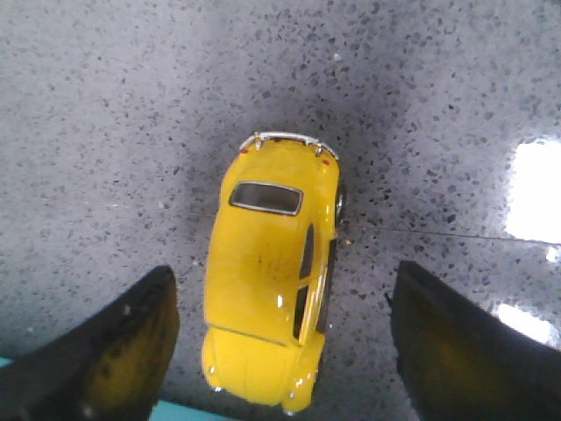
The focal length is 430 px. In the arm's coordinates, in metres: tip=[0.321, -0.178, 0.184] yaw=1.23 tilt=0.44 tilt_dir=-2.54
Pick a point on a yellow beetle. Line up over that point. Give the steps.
Yellow beetle: pixel (272, 253)
Spot straight below the gripper: (310, 283)
Gap right in the image ≈ -0.011 m
Gap up in the image ≈ 0.011 m
Image right, in the arm's axes = (cos(yaw), sin(yaw)) = (cos(1.23), sin(1.23)) = (0.334, 0.942)
Image up, in the arm's axes = (-sin(yaw), cos(yaw)) = (-0.942, 0.334)
Move = gap right · image right + gap up · image up = -0.011 · (0.334, 0.942) + 0.011 · (-0.942, 0.334) = (-0.014, -0.007) m
New position = tip + move = (0.321, -0.178) + (-0.014, -0.007) = (0.307, -0.185) m
Distance to move = √((-0.014)² + (-0.007)²) = 0.016 m
Lined up before the move (within 0.02 m)? 0.016 < 0.02, so yes
